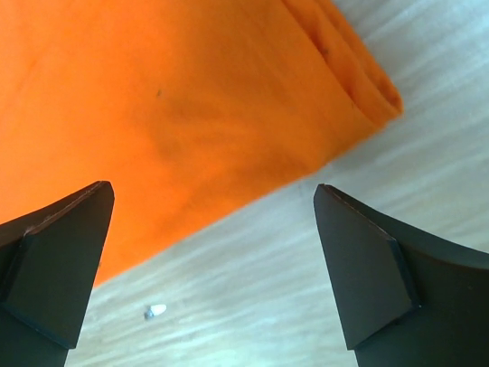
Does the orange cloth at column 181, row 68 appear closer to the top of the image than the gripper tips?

Yes.

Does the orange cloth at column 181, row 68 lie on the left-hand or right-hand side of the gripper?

That's left.

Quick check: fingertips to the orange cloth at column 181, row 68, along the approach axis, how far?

Roughly 51 mm.

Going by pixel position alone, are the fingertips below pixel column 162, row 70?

Yes.

